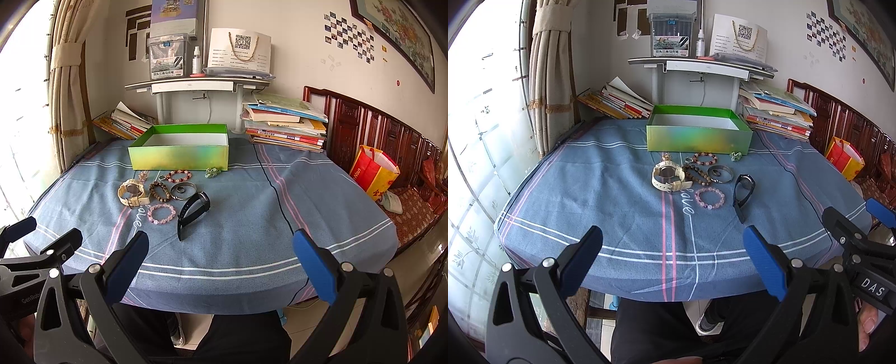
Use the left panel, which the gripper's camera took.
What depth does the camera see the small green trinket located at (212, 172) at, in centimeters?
About 43.8 cm
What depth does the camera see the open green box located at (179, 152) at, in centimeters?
About 43.1 cm
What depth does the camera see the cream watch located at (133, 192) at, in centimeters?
About 36.0 cm
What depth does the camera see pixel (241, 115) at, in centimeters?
About 61.8 cm
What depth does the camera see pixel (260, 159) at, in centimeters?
About 52.9 cm
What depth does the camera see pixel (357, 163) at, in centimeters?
About 68.4 cm
